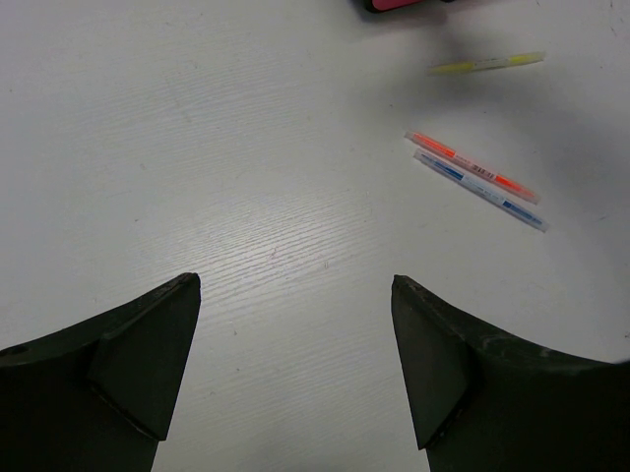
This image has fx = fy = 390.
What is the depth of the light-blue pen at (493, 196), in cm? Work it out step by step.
Real size ≈ 15.5 cm
Edges: (416, 151), (548, 228)
Size in pixels = √((548 − 416)² + (228 − 151)²) = 153 px
Distance from the camera = focal length × real size / size in pixels = 390 × 15.5 / 153 = 39.5 cm
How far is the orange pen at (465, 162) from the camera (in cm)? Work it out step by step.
Real size ≈ 15.4 cm
Edges: (406, 132), (538, 200)
Size in pixels = √((538 − 406)² + (200 − 132)²) = 148 px
Distance from the camera = focal length × real size / size in pixels = 390 × 15.4 / 148 = 40.6 cm
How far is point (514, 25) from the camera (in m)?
0.460
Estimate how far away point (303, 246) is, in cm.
35.2
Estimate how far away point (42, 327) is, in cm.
30.6
